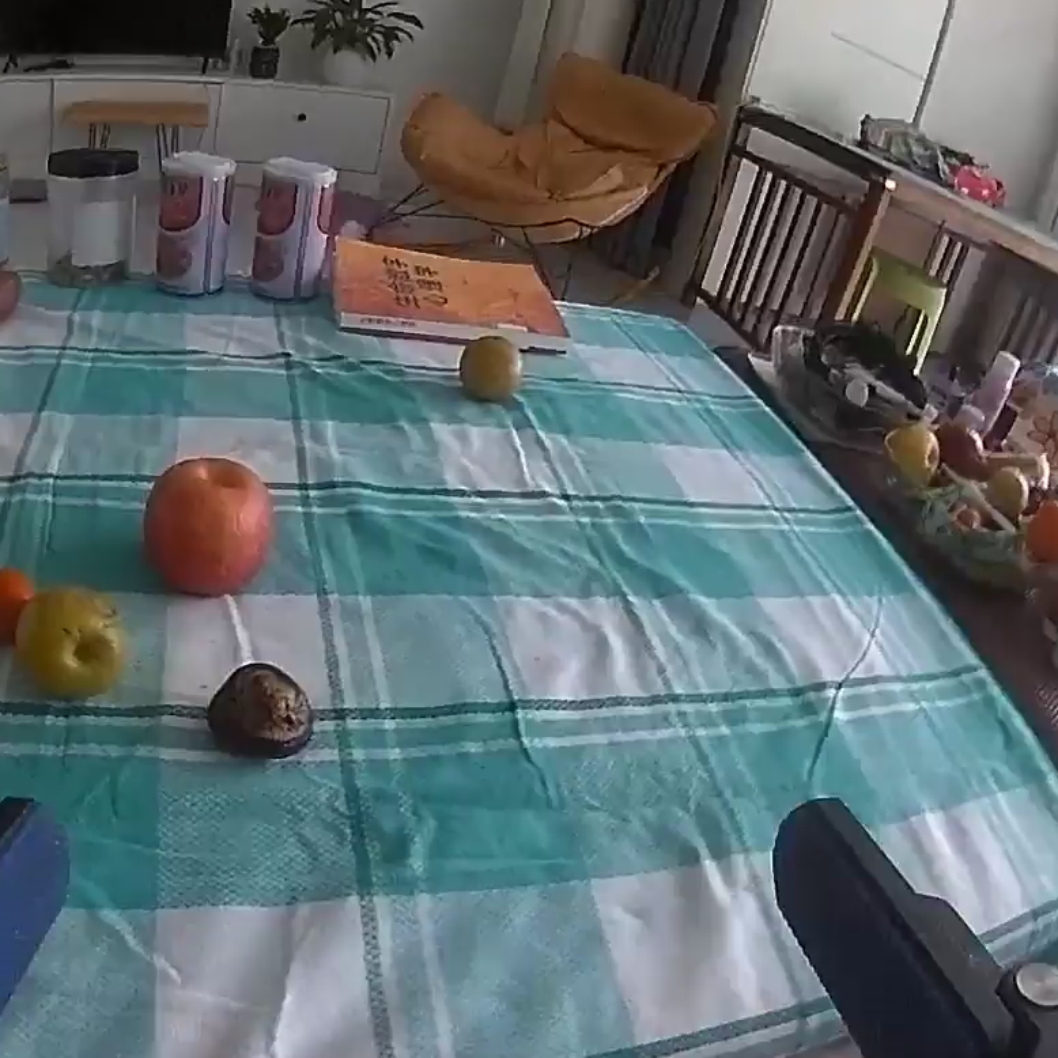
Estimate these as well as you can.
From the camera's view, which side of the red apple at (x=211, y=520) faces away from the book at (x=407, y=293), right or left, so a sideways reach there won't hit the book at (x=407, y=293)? left
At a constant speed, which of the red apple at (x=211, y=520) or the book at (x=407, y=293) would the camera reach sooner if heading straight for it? the red apple
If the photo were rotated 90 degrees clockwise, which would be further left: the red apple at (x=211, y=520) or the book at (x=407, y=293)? the red apple
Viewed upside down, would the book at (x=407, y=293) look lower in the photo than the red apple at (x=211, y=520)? yes
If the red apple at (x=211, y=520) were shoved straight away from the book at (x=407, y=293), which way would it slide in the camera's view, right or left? left
